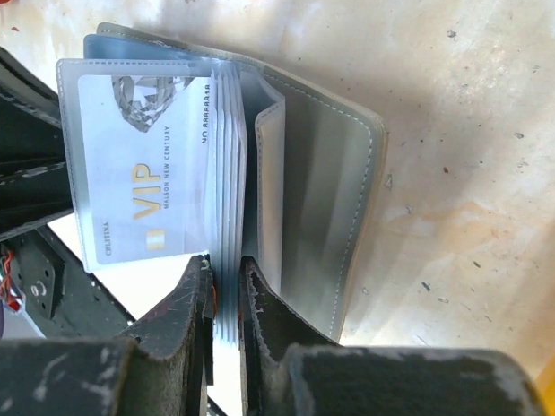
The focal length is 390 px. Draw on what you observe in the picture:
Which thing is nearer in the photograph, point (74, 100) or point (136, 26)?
point (74, 100)

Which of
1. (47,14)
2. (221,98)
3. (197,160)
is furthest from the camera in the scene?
(47,14)

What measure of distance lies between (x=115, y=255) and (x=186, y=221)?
33 millimetres

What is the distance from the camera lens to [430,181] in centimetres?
13.7

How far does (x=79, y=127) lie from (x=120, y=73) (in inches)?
0.91

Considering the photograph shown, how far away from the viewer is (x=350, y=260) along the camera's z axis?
0.470ft

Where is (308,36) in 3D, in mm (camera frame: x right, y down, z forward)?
(11, -63, 145)

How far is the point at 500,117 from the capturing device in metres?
0.12

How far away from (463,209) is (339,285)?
5.0 centimetres

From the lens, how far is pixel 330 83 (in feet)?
0.48

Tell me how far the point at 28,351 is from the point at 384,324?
0.488 feet

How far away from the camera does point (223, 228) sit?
11.9 cm

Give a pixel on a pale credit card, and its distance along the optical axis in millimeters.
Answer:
[143, 165], 138 millimeters

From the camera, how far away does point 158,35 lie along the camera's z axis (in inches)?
7.11

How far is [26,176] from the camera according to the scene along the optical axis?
136mm

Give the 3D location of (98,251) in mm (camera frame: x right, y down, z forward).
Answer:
(-72, 18, 150)

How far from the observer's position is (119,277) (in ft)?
0.84

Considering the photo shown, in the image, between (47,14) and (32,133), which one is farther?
(47,14)
